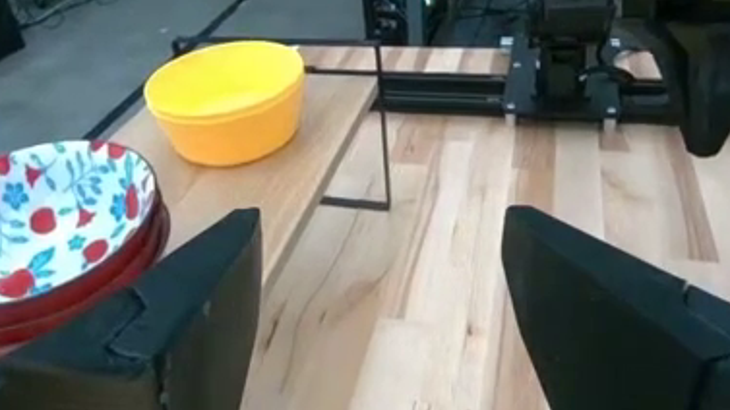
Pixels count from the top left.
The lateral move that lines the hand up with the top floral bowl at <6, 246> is 18.4 centimeters to the left.
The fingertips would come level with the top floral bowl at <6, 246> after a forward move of 19.5 centimeters.
